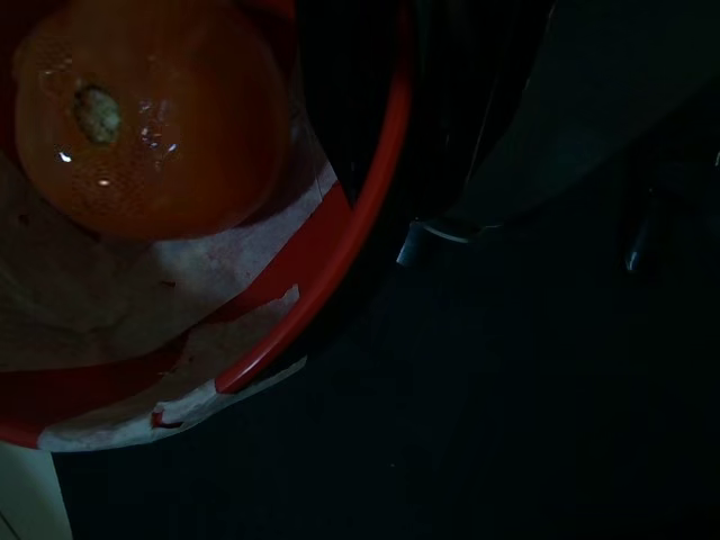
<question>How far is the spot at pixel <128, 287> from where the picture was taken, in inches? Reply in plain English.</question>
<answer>The camera sees the spot at pixel <128, 287> at a depth of 5.4 inches.</answer>
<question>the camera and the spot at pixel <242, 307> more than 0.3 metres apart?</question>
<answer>No.</answer>
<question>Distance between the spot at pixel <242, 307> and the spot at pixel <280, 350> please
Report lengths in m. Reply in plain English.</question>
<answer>Measured point to point, the spot at pixel <242, 307> and the spot at pixel <280, 350> are 0.064 metres apart.</answer>
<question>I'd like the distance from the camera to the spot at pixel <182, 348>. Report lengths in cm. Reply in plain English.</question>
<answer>From the lens, the spot at pixel <182, 348> is about 12.5 centimetres away.</answer>
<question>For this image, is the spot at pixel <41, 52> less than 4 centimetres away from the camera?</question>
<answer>No.</answer>
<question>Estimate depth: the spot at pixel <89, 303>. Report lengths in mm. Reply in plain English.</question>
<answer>The distance from the camera to the spot at pixel <89, 303> is 132 millimetres.</answer>
